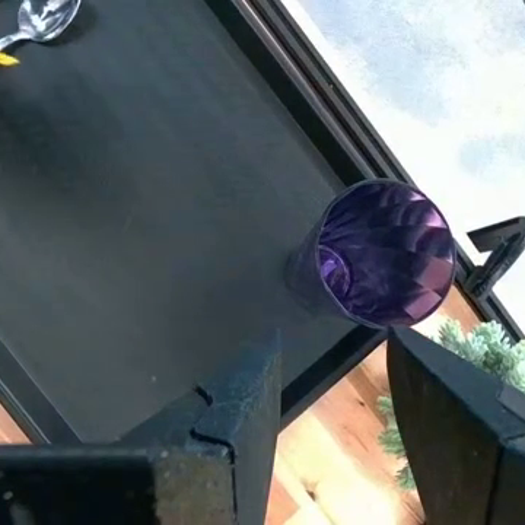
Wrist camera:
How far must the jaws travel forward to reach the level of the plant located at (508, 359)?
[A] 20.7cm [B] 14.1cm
[A]
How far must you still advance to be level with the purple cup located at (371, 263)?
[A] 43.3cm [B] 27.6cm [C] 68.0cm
[B]
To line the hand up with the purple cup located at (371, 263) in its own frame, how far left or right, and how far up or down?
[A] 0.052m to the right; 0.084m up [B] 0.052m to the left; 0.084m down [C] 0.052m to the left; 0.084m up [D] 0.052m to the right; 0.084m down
[D]
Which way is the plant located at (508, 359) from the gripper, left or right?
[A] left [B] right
[B]
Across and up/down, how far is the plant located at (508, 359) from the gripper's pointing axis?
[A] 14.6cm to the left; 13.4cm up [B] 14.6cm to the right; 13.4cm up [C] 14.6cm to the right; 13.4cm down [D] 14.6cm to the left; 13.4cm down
[C]
